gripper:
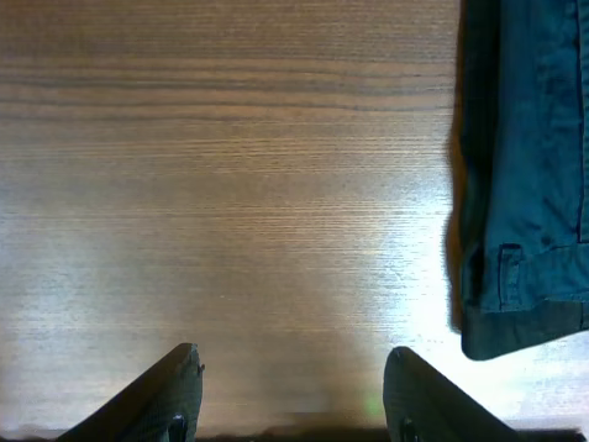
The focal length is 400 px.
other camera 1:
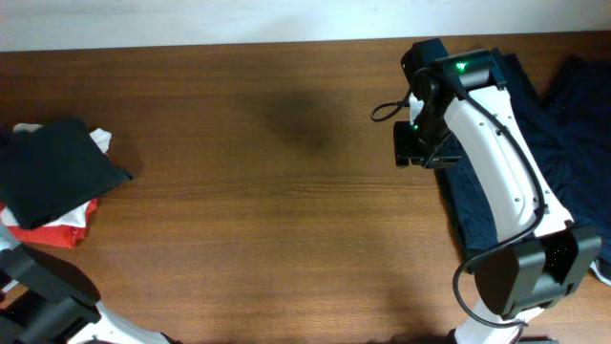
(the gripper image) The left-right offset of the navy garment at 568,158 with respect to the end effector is 17 centimetres to the right.
